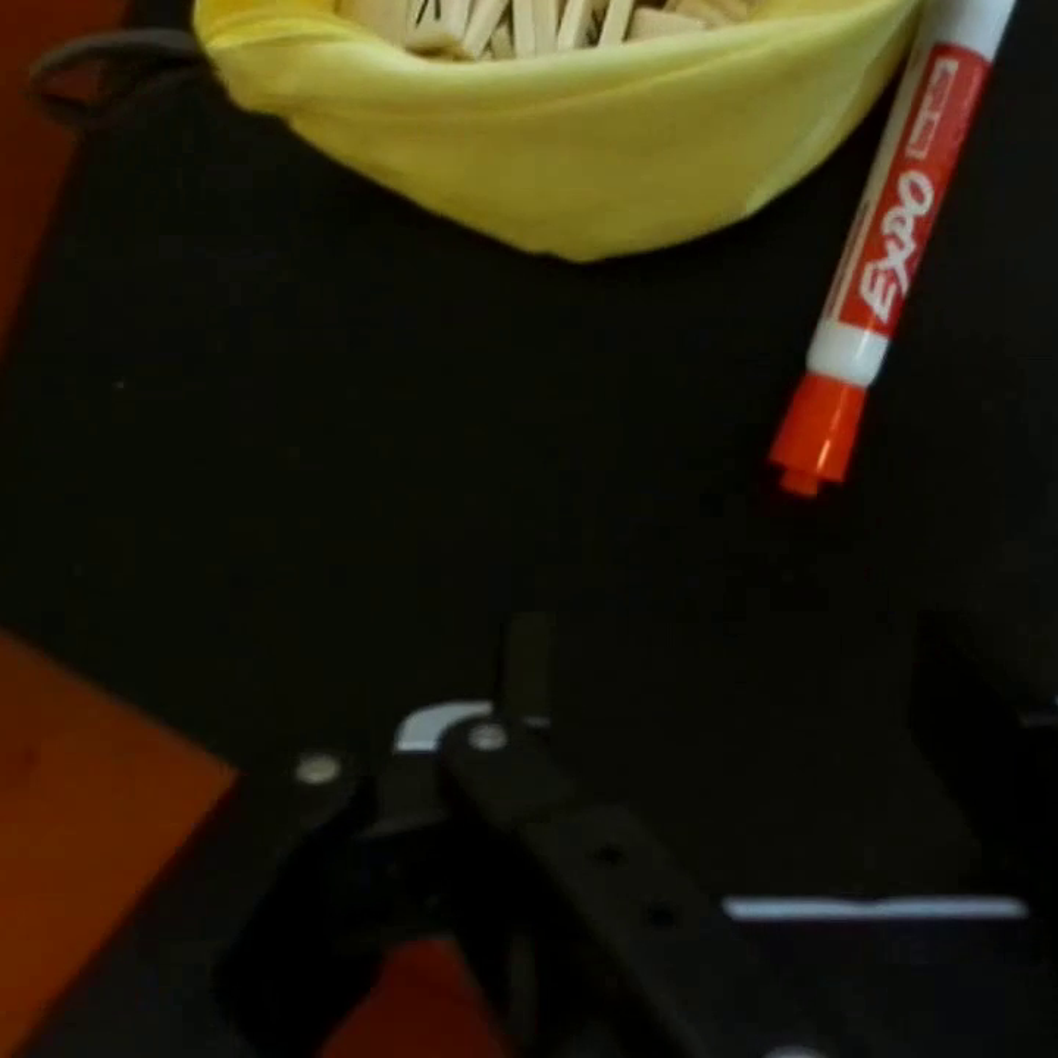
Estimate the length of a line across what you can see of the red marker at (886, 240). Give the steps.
Real size ≈ 1.7 cm
Edge pixels: (853, 228), (920, 252)
Size in pixels = √((920 - 853)² + (252 - 228)²) = 71 px
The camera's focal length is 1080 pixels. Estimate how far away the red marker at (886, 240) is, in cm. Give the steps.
Depth = focal length × real size / size in pixels = 1080 × 1.7 / 71 = 25.9 cm
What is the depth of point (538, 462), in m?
0.29
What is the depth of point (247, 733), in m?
0.32
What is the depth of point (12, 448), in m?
0.33
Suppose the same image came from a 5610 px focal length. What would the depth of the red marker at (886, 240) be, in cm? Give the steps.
Depth = focal length × real size / size in pixels = 5610 × 1.7 / 71 = 134.3 cm
